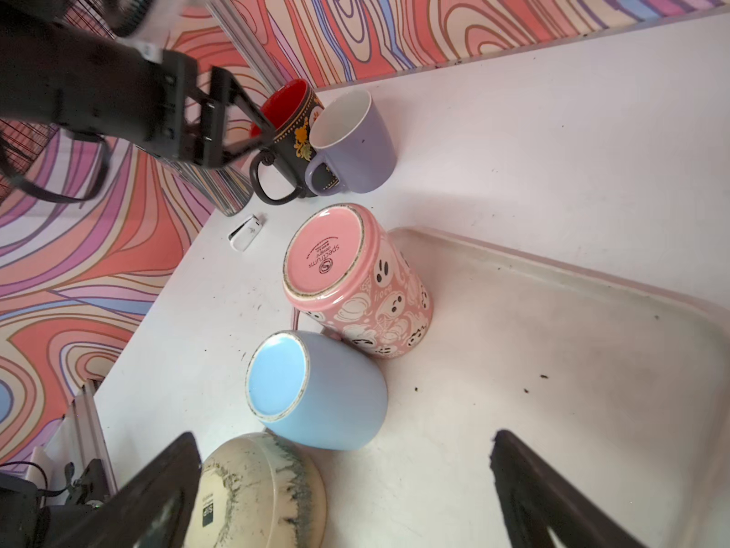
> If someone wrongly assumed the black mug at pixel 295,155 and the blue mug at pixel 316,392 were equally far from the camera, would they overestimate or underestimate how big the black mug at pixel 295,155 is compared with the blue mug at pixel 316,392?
underestimate
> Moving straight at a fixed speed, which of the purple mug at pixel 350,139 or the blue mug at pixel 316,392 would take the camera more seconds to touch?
the purple mug
